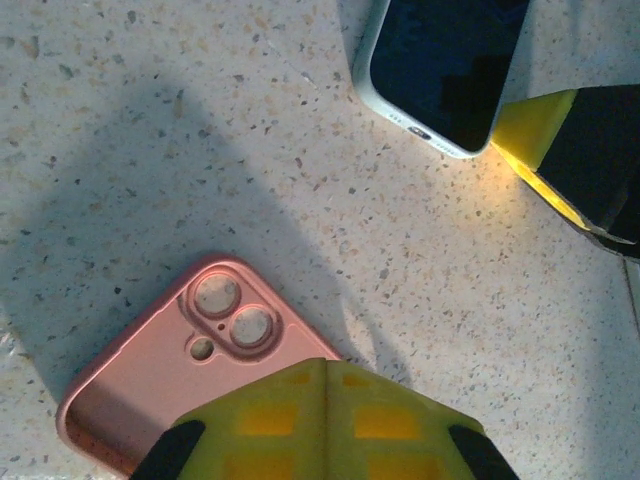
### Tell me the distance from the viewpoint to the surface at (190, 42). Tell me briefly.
Around 5.0 inches.

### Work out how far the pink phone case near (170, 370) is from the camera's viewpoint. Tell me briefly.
The depth is 5.1 inches.

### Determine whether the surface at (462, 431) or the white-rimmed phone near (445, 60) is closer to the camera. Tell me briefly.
The surface at (462, 431) is nearer the lens.

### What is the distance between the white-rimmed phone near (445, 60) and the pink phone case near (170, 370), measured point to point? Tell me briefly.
I get 6.4 inches.

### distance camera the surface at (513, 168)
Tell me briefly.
Somewhere near 8.0 inches.

